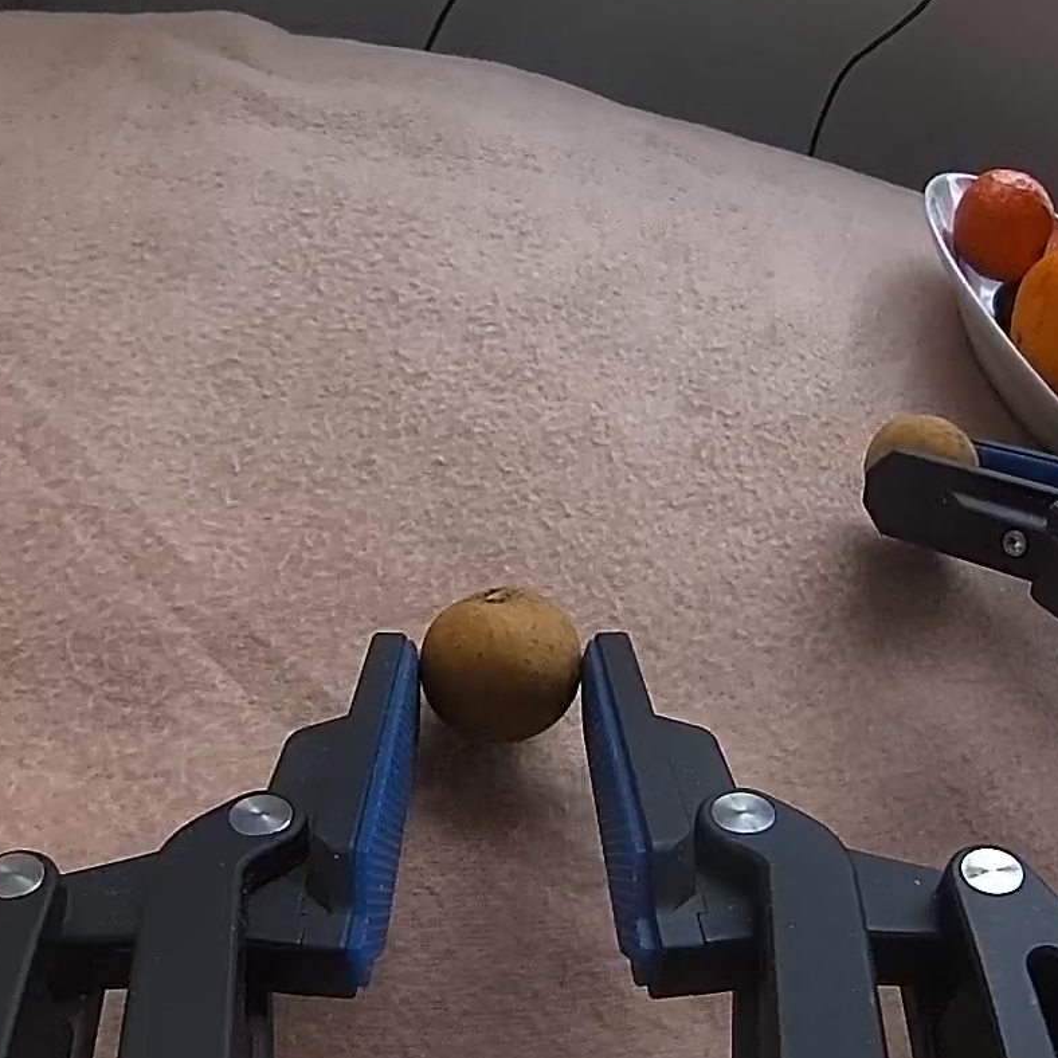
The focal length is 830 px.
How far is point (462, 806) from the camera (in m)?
0.12
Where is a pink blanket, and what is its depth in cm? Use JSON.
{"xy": [113, 357], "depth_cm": 15.8}
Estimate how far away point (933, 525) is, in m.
0.15
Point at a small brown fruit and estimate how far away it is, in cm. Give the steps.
Pixel: (498, 663)
Opposite edges: (418, 660), (581, 669)
Span in pixels = √((581 - 418)² + (669 - 660)²) = 163 px
True span ≈ 2.4 cm
Depth = focal length · true span / span in pixels = 830 · 2.4 / 163 = 12.2 cm
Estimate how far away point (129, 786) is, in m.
0.11
